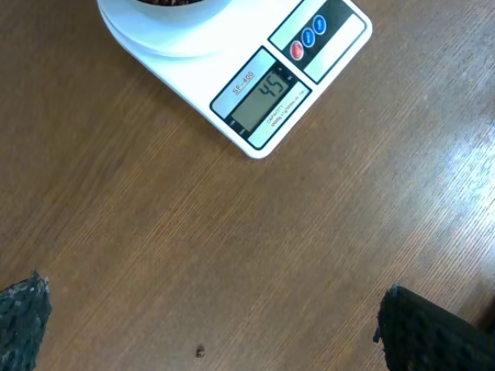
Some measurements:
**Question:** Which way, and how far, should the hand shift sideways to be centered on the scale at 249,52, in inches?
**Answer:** 0.9 right

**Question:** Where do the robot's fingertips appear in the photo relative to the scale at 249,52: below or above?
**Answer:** below

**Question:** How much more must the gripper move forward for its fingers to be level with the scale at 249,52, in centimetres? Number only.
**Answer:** 23.3

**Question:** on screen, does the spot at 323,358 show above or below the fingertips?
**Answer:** below

